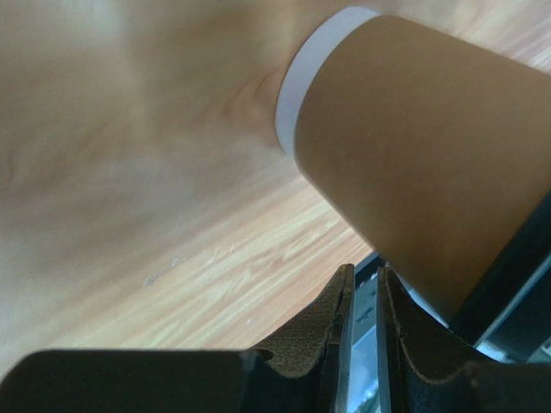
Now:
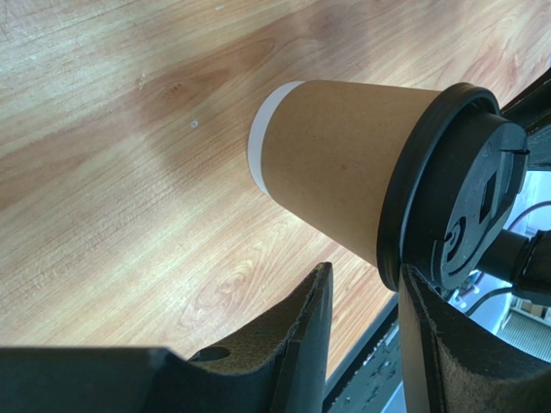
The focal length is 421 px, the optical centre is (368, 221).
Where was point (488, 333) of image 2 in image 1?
on the gripper
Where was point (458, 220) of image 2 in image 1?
moved
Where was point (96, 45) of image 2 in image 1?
out of view
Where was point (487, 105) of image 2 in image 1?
moved
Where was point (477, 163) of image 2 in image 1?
moved
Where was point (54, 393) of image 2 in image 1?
on the gripper
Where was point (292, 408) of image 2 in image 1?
on the gripper
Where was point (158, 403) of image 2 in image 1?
on the gripper
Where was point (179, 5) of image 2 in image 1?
out of view
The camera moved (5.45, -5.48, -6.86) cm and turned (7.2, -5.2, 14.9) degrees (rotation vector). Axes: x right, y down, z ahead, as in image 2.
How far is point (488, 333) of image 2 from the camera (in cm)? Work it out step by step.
Same point in image 1: it moves with the camera, so can't triangulate
Estimated depth ≈ 8.7 cm
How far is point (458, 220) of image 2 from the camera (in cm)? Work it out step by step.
Same point in image 1: it moved, so can't triangulate
Estimated depth ≈ 15.2 cm
